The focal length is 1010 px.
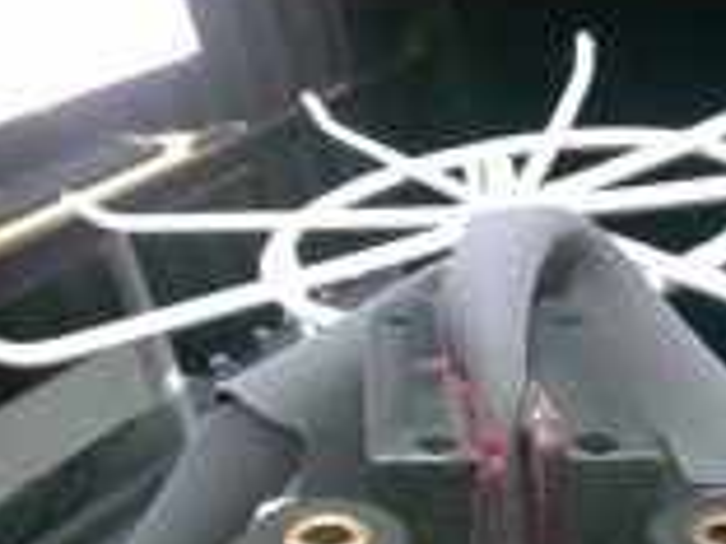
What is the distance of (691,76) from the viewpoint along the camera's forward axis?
1.482 metres

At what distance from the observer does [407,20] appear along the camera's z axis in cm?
163.5

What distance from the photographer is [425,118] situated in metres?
1.668

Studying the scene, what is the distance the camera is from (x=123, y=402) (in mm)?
1952

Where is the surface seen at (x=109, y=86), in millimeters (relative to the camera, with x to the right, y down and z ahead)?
(-439, -319, 1784)

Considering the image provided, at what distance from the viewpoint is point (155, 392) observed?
1.985 meters

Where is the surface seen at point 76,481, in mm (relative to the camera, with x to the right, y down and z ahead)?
(-652, 480, 2284)

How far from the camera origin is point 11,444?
5.881 feet

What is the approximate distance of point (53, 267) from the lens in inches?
47.62

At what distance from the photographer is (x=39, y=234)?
3.905 ft
